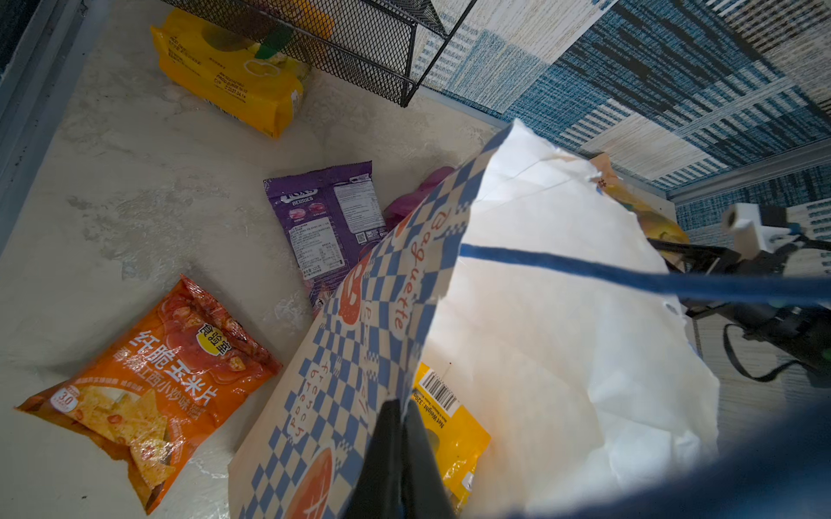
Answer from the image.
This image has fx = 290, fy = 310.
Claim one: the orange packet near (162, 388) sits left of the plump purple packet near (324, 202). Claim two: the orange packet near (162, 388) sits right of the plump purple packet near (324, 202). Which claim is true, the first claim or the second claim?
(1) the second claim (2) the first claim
(2)
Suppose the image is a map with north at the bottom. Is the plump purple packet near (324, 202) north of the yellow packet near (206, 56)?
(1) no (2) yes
(2)
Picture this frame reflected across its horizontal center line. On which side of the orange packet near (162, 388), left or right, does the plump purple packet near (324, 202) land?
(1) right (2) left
(1)
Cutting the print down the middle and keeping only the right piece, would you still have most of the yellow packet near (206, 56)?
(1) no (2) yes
(1)
